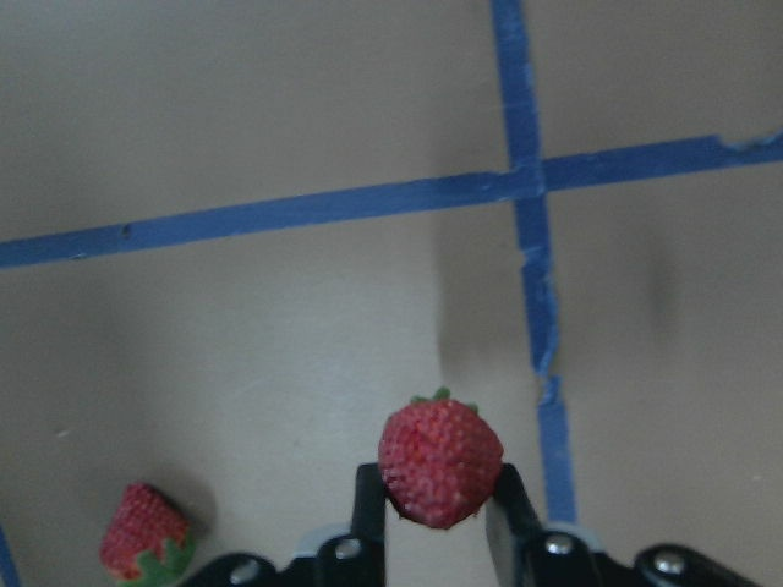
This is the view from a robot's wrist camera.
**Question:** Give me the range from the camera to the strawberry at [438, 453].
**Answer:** roughly 14.1 cm

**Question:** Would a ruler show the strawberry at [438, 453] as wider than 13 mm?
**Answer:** yes

